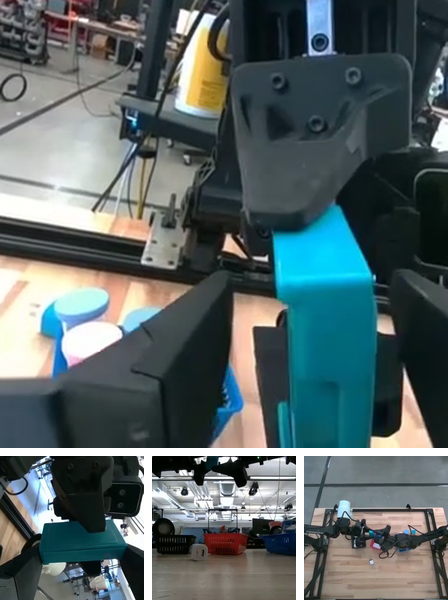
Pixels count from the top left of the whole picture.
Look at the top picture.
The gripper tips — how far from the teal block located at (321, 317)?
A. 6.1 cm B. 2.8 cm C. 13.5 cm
B. 2.8 cm
